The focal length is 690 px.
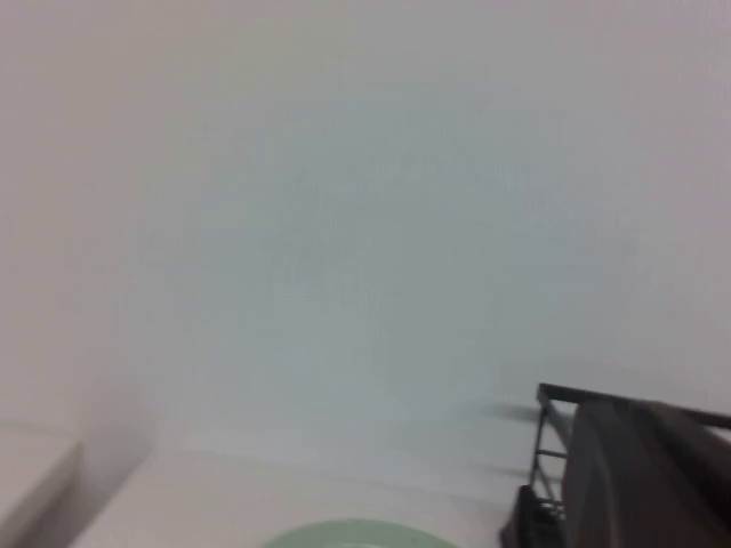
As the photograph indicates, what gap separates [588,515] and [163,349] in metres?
0.54

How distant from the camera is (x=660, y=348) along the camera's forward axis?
55.1 centimetres

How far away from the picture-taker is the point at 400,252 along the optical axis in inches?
21.71

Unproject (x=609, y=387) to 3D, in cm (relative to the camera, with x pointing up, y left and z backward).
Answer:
(-8.6, -20.4, -56.9)

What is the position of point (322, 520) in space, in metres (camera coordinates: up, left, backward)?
(-0.192, 0.031, -0.561)

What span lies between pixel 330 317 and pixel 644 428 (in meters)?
0.48

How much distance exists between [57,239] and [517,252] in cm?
37.7

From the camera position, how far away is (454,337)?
57.0cm

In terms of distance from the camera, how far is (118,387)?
0.62m

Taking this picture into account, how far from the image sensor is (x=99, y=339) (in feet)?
1.98

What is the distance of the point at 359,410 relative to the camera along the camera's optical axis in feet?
1.97

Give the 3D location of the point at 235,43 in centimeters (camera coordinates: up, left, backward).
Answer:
(17.8, 9.3, -51.5)

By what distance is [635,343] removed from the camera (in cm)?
55.2

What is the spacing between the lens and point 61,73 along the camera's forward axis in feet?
1.76

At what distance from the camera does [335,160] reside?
53.3 centimetres

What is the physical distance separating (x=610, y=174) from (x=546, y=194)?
48mm

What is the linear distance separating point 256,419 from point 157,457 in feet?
0.31

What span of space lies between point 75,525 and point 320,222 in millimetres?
381
